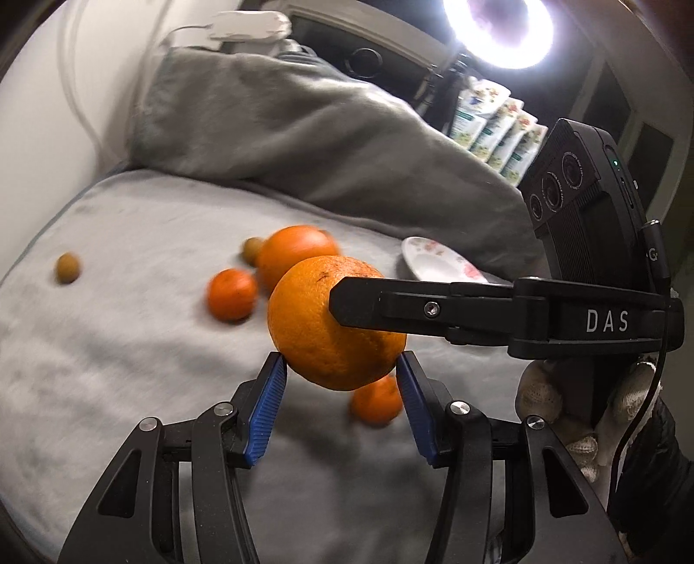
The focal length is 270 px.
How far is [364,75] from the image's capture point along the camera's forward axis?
1.32 metres

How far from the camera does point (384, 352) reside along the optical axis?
11.3 centimetres

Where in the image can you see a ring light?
[498, 26]

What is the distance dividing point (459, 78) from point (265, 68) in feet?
1.18

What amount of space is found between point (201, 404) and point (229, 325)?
0.228 ft

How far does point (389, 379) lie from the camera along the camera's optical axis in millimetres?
172

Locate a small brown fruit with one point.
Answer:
(68, 268)

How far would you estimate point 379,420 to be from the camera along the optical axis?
0.540 feet

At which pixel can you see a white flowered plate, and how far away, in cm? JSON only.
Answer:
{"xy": [438, 262], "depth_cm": 40.5}

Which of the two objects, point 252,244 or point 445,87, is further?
point 445,87

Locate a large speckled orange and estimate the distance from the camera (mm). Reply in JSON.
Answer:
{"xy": [331, 323], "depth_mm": 106}

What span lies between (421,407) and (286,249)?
0.539ft

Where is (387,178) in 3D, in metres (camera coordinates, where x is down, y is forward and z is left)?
(-0.165, 0.375, -0.069)

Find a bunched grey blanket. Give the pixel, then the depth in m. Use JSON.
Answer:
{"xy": [282, 126], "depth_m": 0.303}

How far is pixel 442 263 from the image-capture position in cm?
40.7

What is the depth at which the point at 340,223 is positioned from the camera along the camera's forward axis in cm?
39.6

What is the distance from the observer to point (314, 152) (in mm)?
337

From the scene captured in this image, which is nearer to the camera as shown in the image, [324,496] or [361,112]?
[324,496]

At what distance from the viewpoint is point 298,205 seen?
38.6 cm

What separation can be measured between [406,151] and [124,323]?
396 millimetres

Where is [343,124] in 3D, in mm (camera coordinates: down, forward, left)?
(-222, 314, -2)
